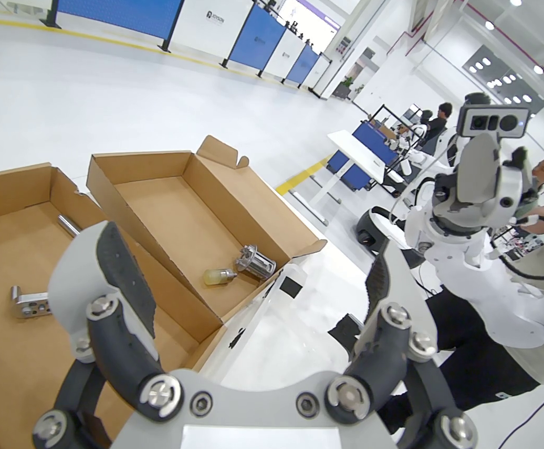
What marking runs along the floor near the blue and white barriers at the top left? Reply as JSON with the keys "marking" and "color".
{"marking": "line", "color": "yellow"}
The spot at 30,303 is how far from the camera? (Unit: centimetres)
Approximately 23 centimeters.
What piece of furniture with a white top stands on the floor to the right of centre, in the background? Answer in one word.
table
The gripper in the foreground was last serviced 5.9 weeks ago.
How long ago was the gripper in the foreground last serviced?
5.9 weeks ago
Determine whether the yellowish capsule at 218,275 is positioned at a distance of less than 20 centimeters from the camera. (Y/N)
N
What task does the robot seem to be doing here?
sorting small parts into boxes
